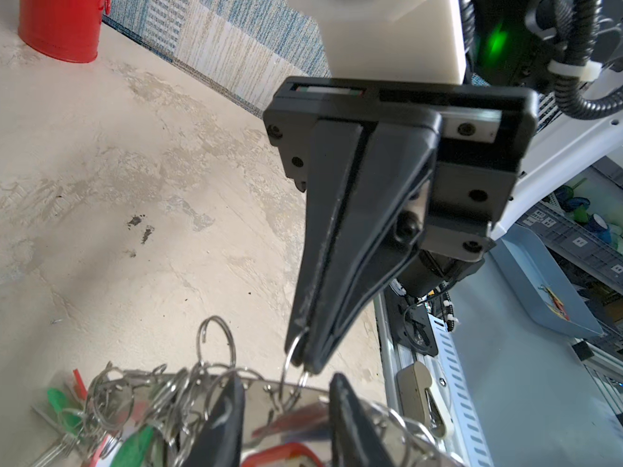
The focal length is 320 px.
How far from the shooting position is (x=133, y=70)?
0.466m

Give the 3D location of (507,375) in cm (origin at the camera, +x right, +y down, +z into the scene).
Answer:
(28.9, 19.6, 51.8)

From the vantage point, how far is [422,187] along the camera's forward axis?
0.122 meters

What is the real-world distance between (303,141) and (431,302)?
452 millimetres

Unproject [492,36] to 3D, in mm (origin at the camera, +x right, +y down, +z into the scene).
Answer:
(105, -109, 186)

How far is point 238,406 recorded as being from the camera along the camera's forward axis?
0.255ft

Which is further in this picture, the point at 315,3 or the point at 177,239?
the point at 177,239

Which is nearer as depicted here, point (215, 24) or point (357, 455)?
point (357, 455)

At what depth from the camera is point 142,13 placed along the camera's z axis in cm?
54.9

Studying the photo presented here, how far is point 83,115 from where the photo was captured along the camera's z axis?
0.353m

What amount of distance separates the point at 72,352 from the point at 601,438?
0.726 m

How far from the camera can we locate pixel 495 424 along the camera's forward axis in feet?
1.422

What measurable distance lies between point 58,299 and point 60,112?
9.01 inches

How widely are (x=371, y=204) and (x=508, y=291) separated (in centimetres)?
72.8

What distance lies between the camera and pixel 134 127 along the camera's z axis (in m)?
0.390

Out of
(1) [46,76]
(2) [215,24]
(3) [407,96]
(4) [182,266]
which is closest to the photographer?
(3) [407,96]

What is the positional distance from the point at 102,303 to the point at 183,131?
27.7 cm

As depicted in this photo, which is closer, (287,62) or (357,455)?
(357,455)

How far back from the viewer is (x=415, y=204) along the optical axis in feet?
0.424

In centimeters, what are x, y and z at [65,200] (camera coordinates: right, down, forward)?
(-23.3, -3.0, 27.9)

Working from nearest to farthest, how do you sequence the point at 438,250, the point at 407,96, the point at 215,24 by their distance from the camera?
the point at 407,96 < the point at 438,250 < the point at 215,24

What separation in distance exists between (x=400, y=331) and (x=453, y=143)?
34.3 centimetres

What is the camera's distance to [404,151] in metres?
0.108
